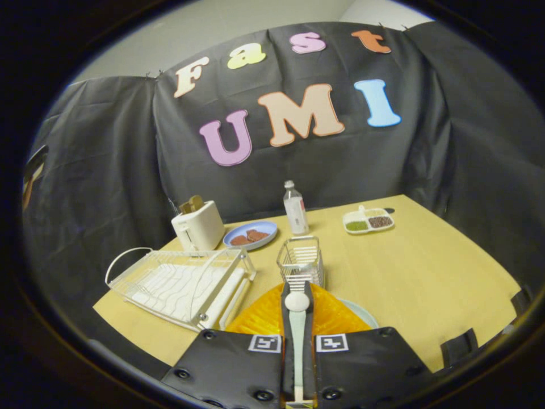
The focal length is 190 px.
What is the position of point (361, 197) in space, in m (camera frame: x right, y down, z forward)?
(0.425, -0.043, 0.824)

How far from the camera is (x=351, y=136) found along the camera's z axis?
751 mm

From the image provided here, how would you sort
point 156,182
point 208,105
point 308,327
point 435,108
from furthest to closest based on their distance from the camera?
1. point 156,182
2. point 208,105
3. point 435,108
4. point 308,327

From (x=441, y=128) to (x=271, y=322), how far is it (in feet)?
3.552

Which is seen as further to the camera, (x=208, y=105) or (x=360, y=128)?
(x=208, y=105)

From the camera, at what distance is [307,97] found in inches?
29.34

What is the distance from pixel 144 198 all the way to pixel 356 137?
127.2 cm

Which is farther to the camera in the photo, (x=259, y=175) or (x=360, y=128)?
(x=259, y=175)

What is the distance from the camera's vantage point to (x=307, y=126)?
796 millimetres

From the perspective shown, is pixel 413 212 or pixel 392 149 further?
pixel 392 149

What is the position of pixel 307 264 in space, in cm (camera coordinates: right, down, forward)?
(6.4, 13.0, 32.6)

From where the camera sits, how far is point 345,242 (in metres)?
0.493

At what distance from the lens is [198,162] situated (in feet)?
3.297

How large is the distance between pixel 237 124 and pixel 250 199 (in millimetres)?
465

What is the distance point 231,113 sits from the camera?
2.836ft

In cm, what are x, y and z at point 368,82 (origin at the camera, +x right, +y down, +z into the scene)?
(43.5, -70.3, 62.3)

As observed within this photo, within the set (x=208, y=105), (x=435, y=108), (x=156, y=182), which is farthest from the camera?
(x=156, y=182)

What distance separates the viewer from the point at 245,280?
1.343 feet

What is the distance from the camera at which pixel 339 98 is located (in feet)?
2.313

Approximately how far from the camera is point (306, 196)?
906 millimetres

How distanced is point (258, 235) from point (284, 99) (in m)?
0.736

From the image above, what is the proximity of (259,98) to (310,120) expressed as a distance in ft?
0.987

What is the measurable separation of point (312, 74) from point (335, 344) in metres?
1.051
